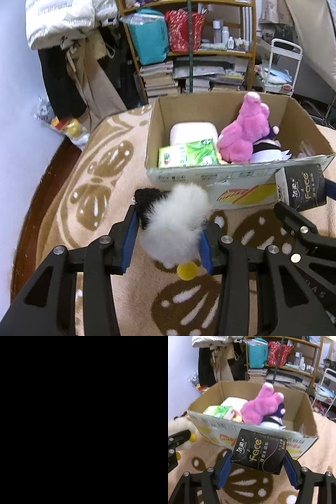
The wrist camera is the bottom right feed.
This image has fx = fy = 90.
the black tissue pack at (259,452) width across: 6cm
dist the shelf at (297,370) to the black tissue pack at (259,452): 86cm
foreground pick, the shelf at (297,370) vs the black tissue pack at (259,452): The black tissue pack
